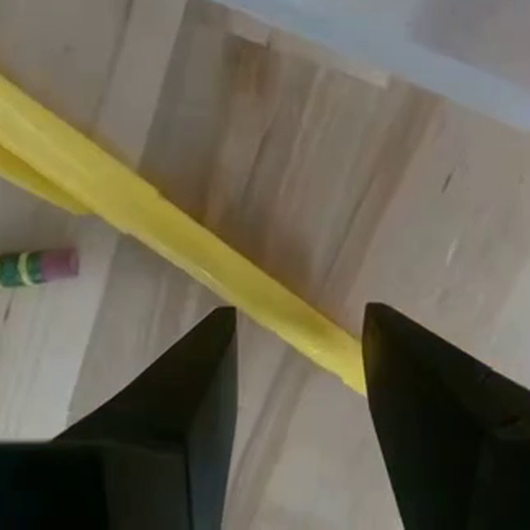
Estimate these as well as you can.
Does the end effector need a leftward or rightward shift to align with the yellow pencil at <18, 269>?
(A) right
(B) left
B
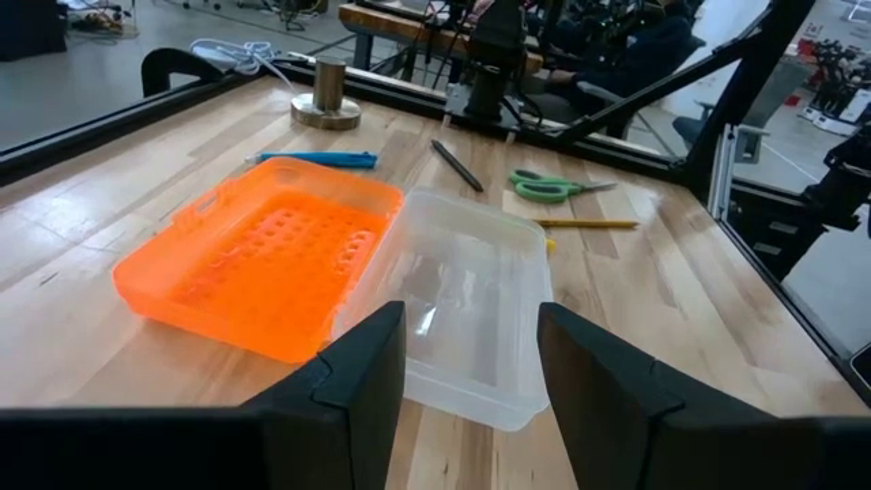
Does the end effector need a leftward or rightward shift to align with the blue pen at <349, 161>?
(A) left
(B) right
A
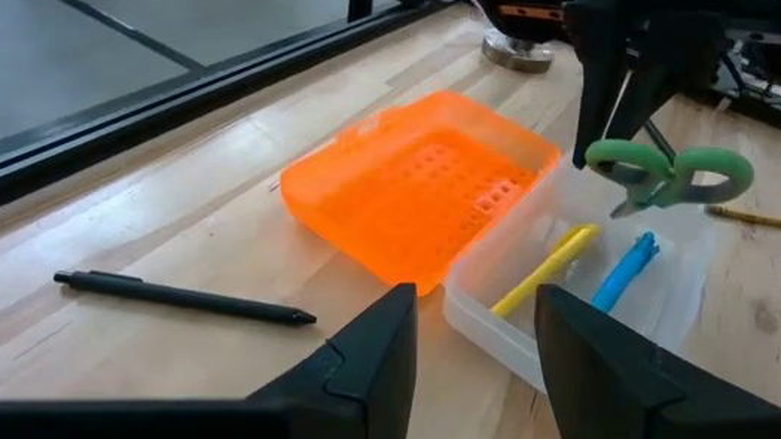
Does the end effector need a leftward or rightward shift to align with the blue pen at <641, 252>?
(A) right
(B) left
A
